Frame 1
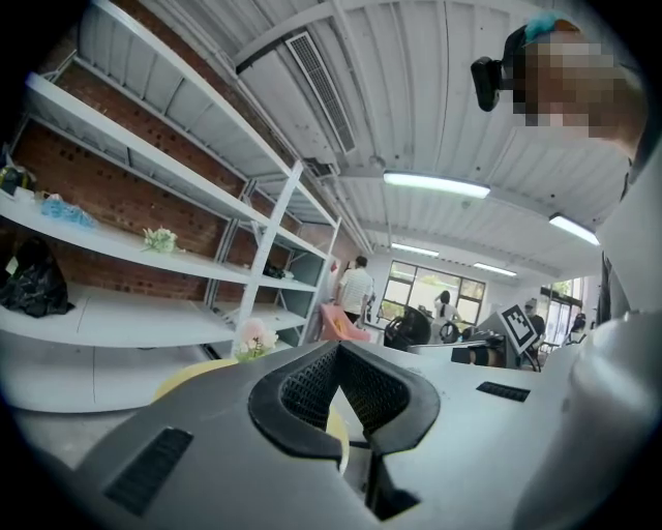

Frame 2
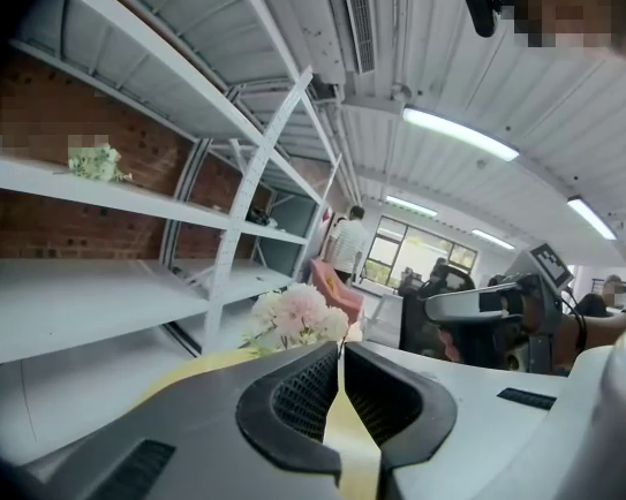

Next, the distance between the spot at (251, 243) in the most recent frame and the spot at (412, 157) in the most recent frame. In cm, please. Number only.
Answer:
276
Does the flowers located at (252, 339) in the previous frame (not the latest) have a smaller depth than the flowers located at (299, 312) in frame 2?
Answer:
No.
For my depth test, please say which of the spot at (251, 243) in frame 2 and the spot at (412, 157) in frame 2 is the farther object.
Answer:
spot at (412, 157) in frame 2
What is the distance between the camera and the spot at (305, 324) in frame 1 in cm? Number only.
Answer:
187
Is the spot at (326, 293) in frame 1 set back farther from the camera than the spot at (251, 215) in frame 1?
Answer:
Yes.
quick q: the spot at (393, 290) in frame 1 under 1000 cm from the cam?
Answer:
Yes.
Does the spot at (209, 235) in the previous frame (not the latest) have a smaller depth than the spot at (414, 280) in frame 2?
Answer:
Yes.
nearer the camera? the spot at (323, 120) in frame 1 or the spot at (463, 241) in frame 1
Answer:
spot at (323, 120) in frame 1
